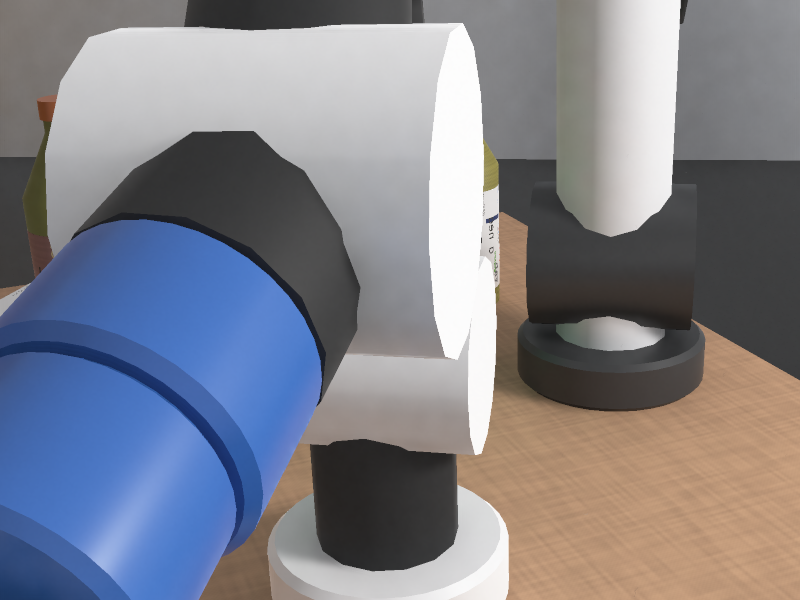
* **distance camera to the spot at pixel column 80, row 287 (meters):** 0.23
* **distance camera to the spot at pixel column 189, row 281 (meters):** 0.24
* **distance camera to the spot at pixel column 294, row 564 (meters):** 0.56
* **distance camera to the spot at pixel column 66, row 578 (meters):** 0.19
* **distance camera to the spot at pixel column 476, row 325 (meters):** 0.51
